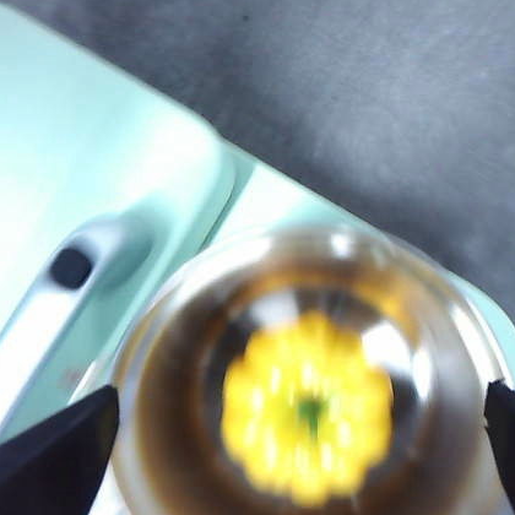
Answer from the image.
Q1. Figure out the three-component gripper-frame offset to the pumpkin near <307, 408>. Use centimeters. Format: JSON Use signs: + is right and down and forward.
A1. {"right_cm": 0, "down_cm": 7, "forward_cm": 9}

